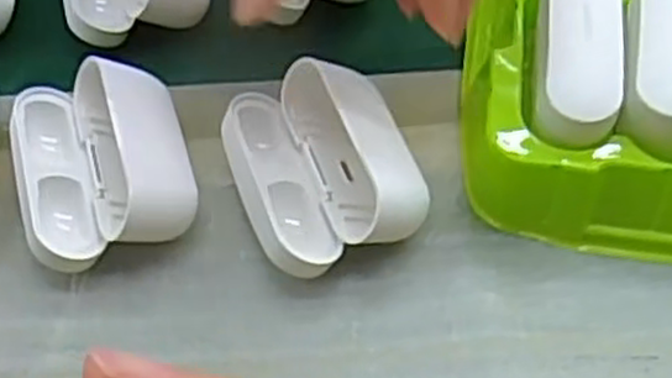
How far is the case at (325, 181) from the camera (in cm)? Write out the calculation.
Edges: (299, 57), (391, 243)
Real size ≈ 6.4 cm
Size in the image = √((391 - 299)² + (243 - 57)²) = 208 px
Focal length ≈ 910 px
Distance = focal length · real size / size in the image = 910 · 6.4 / 208 = 28.0 cm
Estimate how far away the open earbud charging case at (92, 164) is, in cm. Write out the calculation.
Edges: (89, 56), (146, 243)
Real size ≈ 6.2 cm
Size in the image = √((146 - 89)² + (243 - 56)²) = 195 px
Distance = focal length · real size / size in the image = 910 · 6.2 / 195 = 28.9 cm
